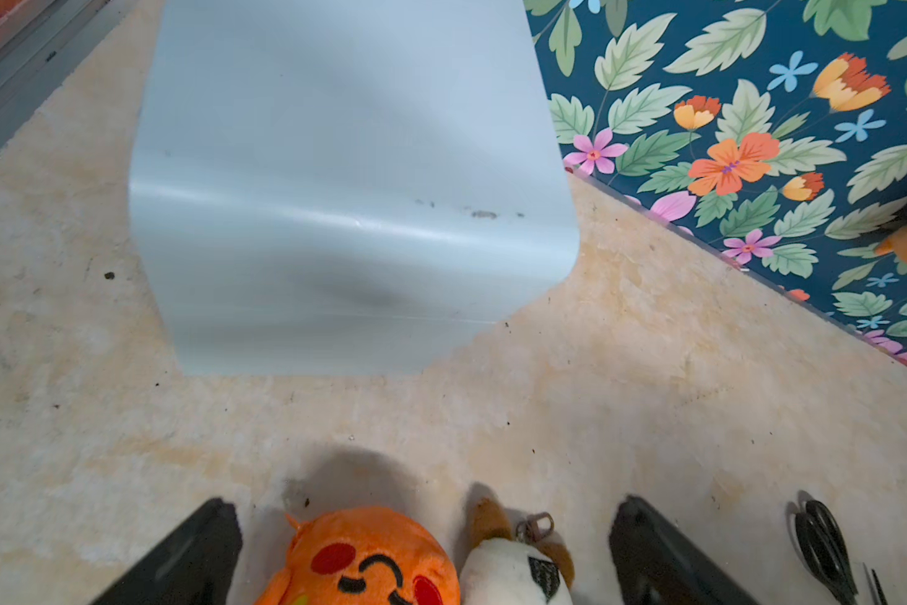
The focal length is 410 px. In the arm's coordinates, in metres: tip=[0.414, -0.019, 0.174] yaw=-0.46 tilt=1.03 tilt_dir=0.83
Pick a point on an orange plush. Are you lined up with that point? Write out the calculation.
Orange plush: pixel (366, 584)
Where the gripper would land if lowered straight down: (320, 522)
Gap right in the image ≈ 0.017 m
Gap up in the image ≈ -0.022 m
Image right, in the arm's axes = (cos(yaw), sin(yaw)) = (cos(-0.46), sin(-0.46)) = (0.896, -0.444)
Image up, in the arm's axes = (-sin(yaw), cos(yaw)) = (0.444, 0.896)
Move = gap right × image right + gap up × image up = 0.017 × (0.896, -0.444) + (-0.022) × (0.444, 0.896) = (0.005, -0.027) m
New position = tip + move = (0.414, -0.019) + (0.005, -0.027) = (0.419, -0.046) m
Length of the move = √(0.005² + (-0.027)²) = 0.027 m
Lined up (within 0.02 m)? 0.027 ≥ 0.02, so no
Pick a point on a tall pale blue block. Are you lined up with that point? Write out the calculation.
Tall pale blue block: pixel (346, 134)
Where the gripper would land if lowered straight down: (320, 522)
Gap right in the image ≈ -0.032 m (measured in the arm's xy plane; from this camera angle, the point appears right of the landing spot)
Gap up in the image ≈ 0.090 m
Image right, in the arm's axes = (cos(yaw), sin(yaw)) = (cos(-0.46), sin(-0.46)) = (0.896, -0.444)
Image up, in the arm's axes = (-sin(yaw), cos(yaw)) = (0.444, 0.896)
Move = gap right × image right + gap up × image up = -0.032 × (0.896, -0.444) + 0.090 × (0.444, 0.896) = (0.011, 0.095) m
New position = tip + move = (0.414, -0.019) + (0.011, 0.095) = (0.425, 0.076) m
Length of the move = √(0.011² + 0.095²) = 0.096 m
Lined up (within 0.02 m)? 0.096 ≥ 0.02, so no
